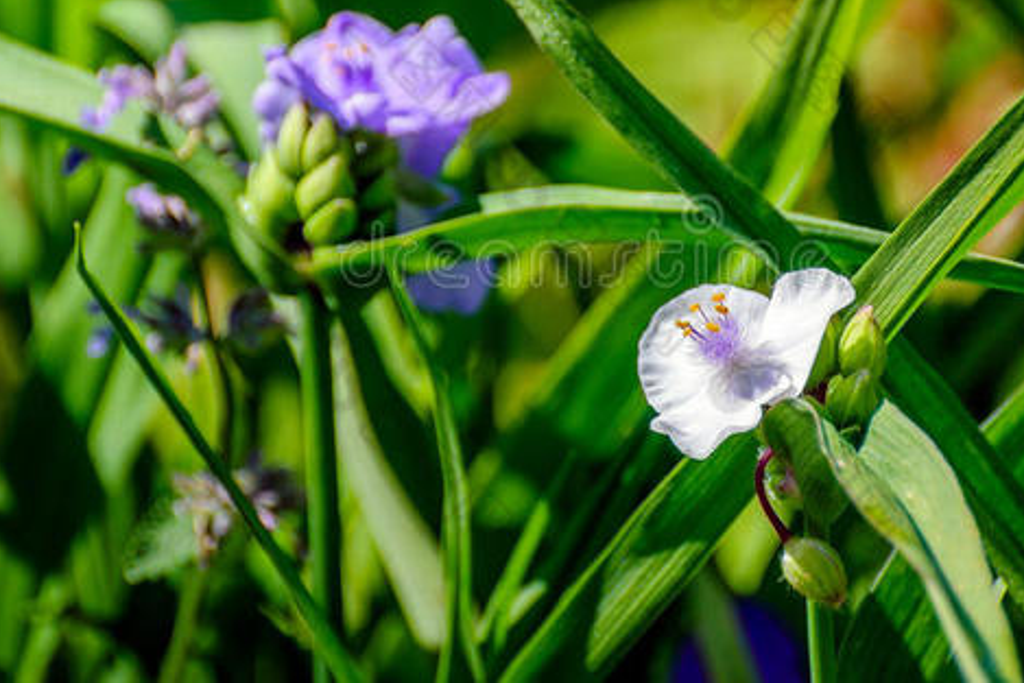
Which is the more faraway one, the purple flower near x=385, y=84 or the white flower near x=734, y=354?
purple flower

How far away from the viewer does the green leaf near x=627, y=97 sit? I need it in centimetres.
24.2

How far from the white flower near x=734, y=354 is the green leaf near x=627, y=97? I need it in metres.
0.042

